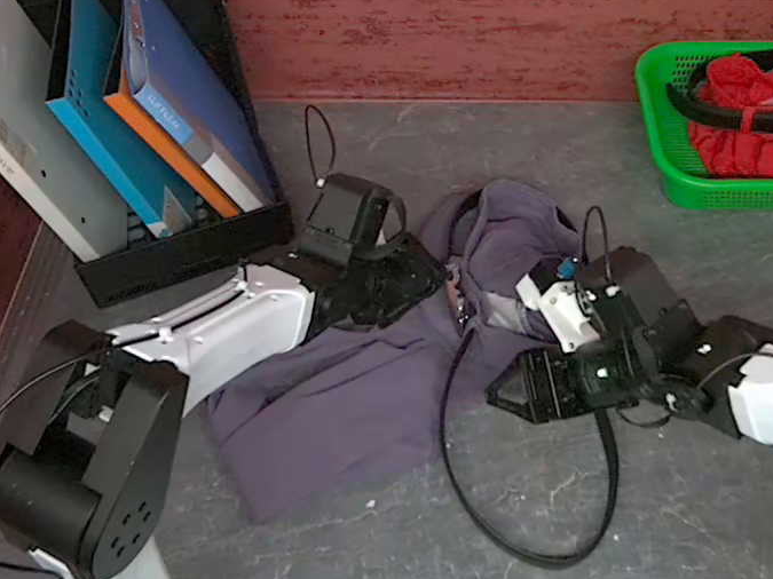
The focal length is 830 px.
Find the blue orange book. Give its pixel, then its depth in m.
(166, 98), 0.844 m
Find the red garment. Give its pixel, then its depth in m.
(723, 79), 1.193 m
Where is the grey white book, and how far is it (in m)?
(8, 121), 0.827 m
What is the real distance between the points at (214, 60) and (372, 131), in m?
0.24
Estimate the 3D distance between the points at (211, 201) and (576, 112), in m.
0.55
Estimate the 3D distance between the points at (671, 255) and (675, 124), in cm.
23.9
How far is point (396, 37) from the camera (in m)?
1.17
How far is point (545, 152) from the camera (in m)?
1.19
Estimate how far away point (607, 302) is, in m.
0.66
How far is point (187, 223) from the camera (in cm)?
105.2
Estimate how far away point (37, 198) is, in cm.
87.0
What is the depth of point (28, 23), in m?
0.97
